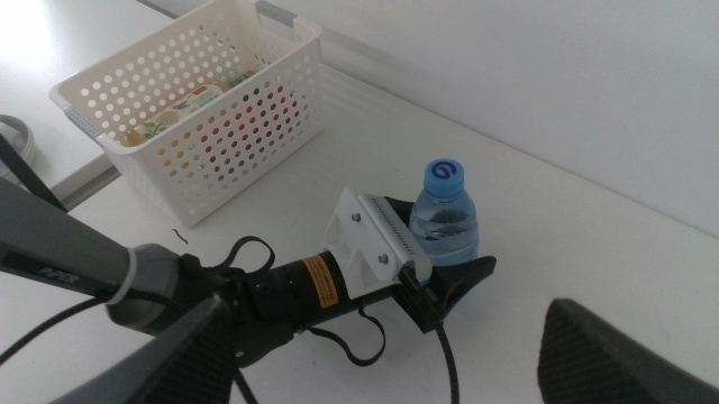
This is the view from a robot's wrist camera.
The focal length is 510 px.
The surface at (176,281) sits 34 centimetres from the camera.
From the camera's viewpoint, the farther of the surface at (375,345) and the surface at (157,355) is the surface at (375,345).
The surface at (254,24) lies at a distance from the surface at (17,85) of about 46 centimetres.
